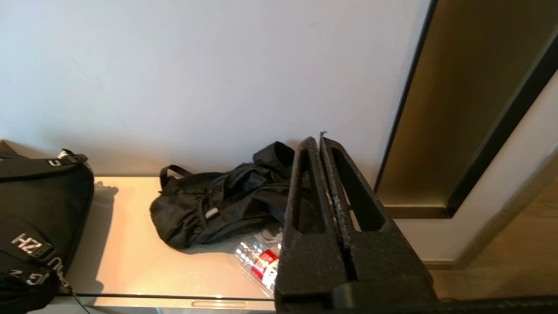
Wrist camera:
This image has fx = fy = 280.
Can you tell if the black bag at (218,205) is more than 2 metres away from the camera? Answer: no
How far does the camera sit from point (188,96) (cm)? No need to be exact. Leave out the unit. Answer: 65
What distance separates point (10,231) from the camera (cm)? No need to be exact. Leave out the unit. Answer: 52
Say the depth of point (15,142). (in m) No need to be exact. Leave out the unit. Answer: 0.80
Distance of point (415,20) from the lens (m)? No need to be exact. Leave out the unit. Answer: 0.50
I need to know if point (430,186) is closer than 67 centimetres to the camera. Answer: no
